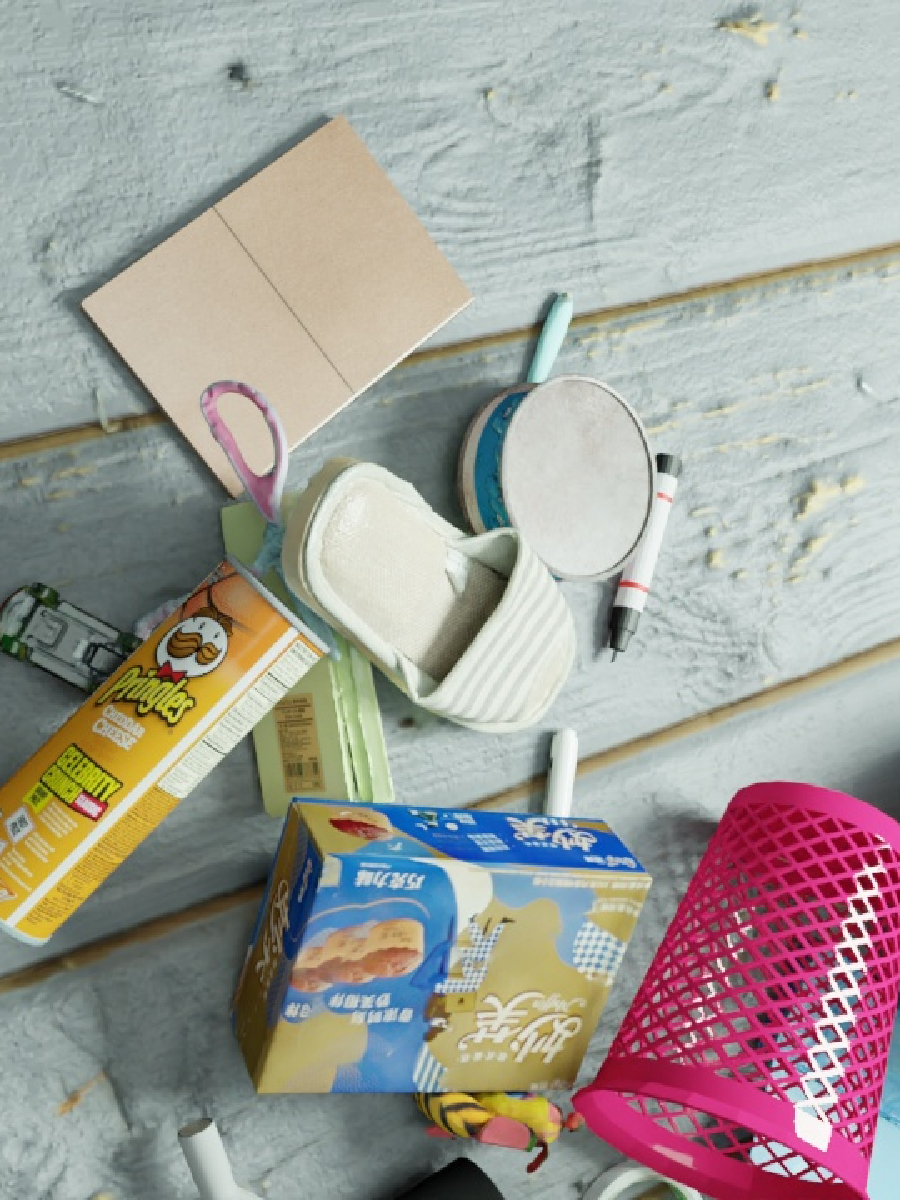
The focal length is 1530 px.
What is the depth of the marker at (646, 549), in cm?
101.5
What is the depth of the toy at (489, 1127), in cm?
91.4
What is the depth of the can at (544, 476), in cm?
96.3
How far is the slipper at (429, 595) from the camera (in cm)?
87.1
